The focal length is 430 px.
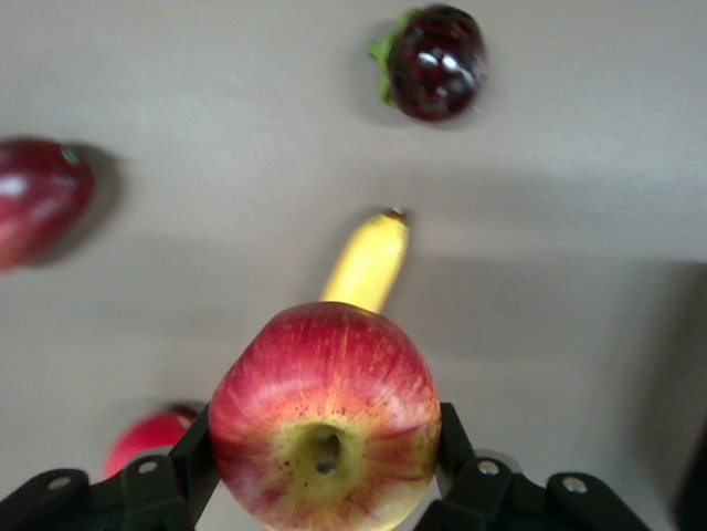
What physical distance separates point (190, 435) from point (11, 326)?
0.958 feet

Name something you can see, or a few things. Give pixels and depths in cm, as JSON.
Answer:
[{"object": "apple", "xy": [325, 415], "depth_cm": 11.7}, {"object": "banana", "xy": [367, 262], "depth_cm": 26.9}]

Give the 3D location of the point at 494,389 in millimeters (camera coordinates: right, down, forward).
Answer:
(106, 92, 330)

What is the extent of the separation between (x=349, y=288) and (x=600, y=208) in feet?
0.60

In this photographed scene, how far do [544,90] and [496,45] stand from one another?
4.2 centimetres

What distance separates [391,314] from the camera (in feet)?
1.04

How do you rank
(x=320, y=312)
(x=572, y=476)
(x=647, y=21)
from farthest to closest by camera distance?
(x=647, y=21)
(x=320, y=312)
(x=572, y=476)

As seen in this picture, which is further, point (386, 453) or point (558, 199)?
point (558, 199)

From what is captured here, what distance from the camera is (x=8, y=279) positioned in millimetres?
317

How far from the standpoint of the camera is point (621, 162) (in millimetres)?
286

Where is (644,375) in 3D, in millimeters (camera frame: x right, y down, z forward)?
(220, 80, 324)

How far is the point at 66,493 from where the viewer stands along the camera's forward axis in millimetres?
99

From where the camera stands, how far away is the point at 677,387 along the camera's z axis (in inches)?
12.85

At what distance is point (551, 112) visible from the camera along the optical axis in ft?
0.92

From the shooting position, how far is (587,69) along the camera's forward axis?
0.27 meters

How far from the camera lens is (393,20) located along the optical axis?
26.8 centimetres

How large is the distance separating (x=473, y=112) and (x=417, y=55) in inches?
2.76
